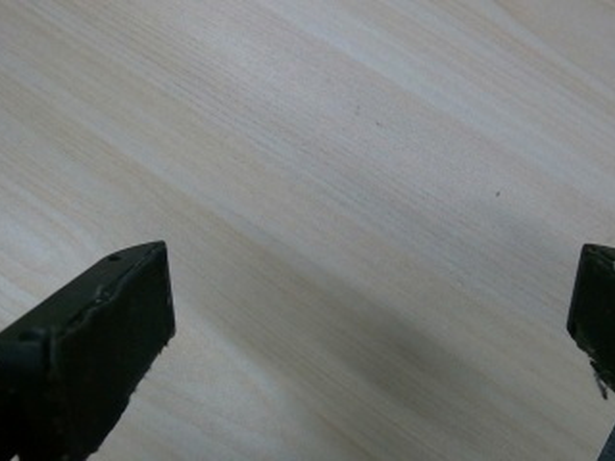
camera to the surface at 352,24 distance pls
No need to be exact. 17 centimetres
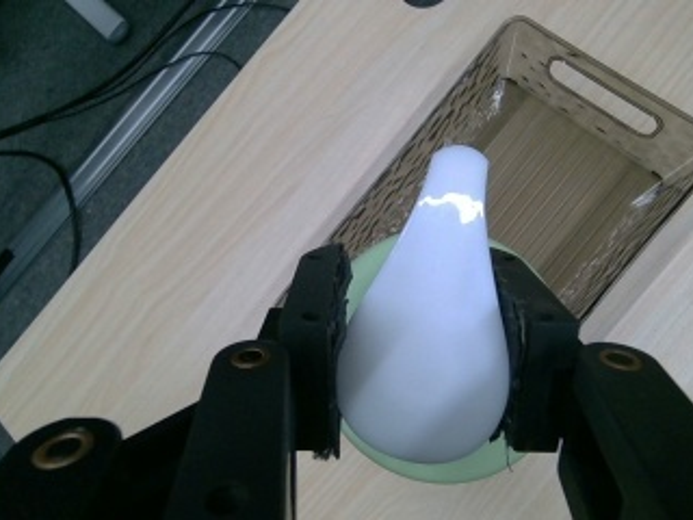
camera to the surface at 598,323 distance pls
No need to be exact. 34 centimetres
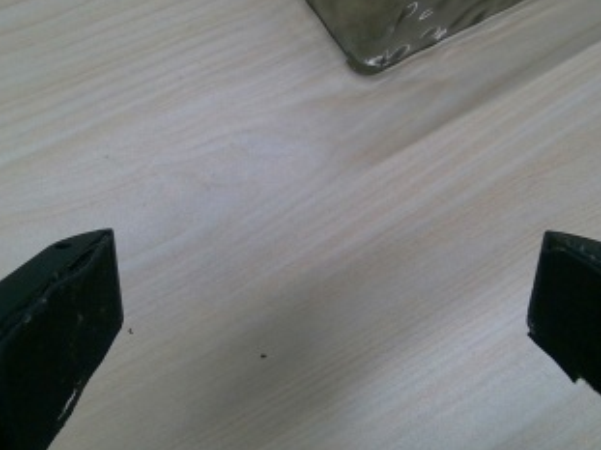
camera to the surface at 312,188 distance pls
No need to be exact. 17 centimetres
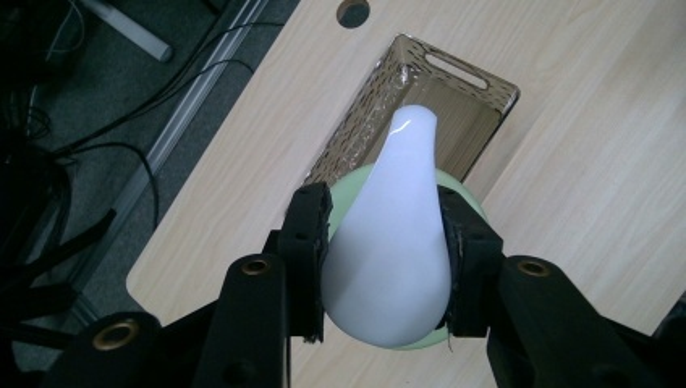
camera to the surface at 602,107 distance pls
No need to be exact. 41 centimetres
